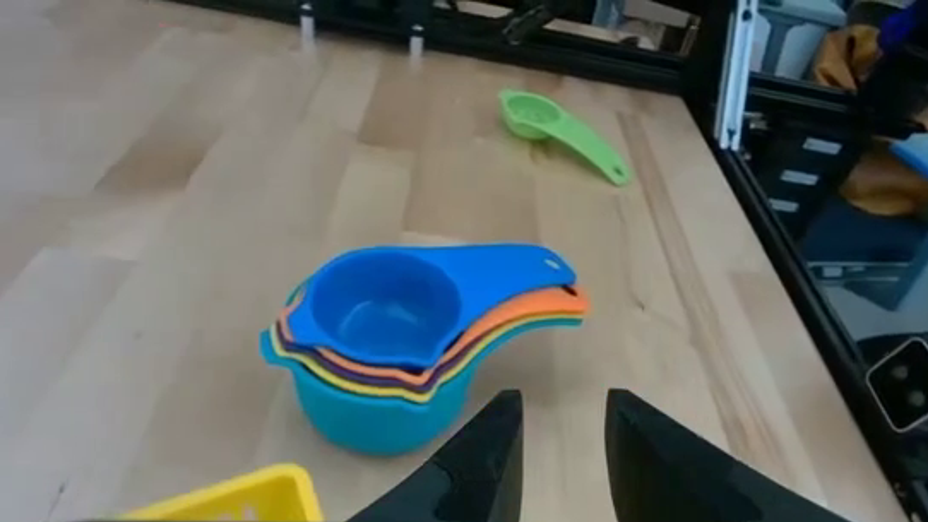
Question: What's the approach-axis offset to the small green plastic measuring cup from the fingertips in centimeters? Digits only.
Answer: 40.6

